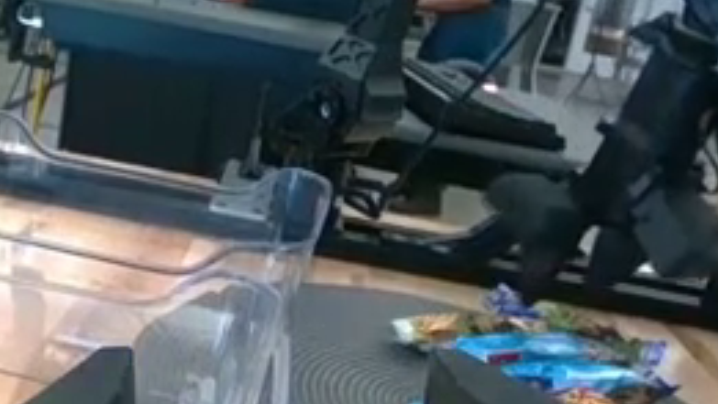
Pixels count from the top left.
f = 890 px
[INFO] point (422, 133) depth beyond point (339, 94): 7.0 in.
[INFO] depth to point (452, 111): 36.3 in.
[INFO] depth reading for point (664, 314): 28.2 in.
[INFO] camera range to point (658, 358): 23.4 in.
